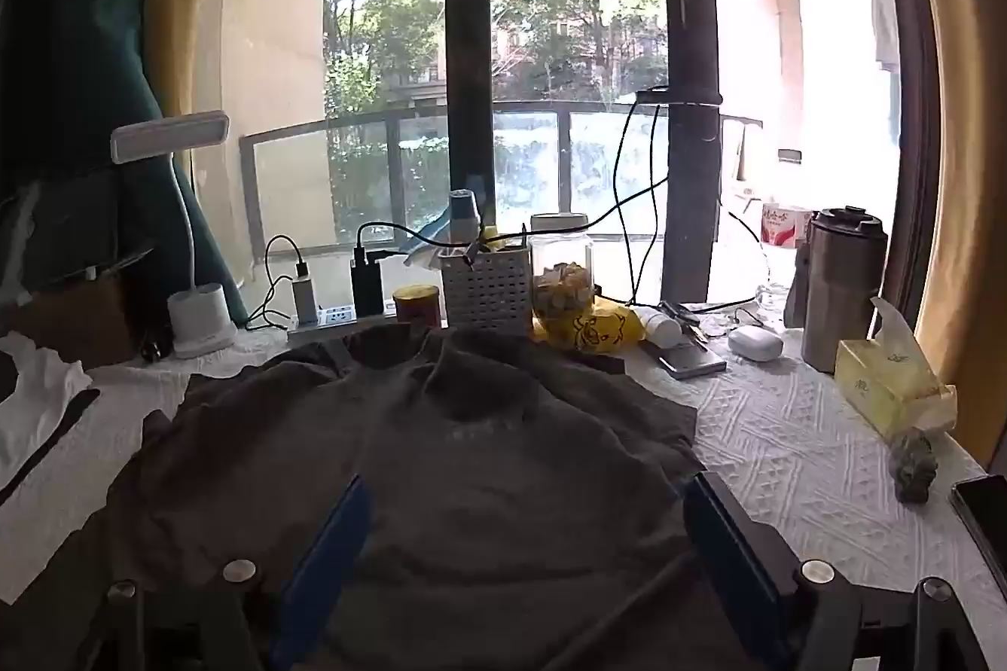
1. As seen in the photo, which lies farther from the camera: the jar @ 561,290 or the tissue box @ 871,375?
The jar.
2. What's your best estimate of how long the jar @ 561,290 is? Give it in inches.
About 4.4 in.
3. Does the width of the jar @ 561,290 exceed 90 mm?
No.
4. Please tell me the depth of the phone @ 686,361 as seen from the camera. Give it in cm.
About 45.7 cm.
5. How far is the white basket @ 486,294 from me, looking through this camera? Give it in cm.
About 49.2 cm.
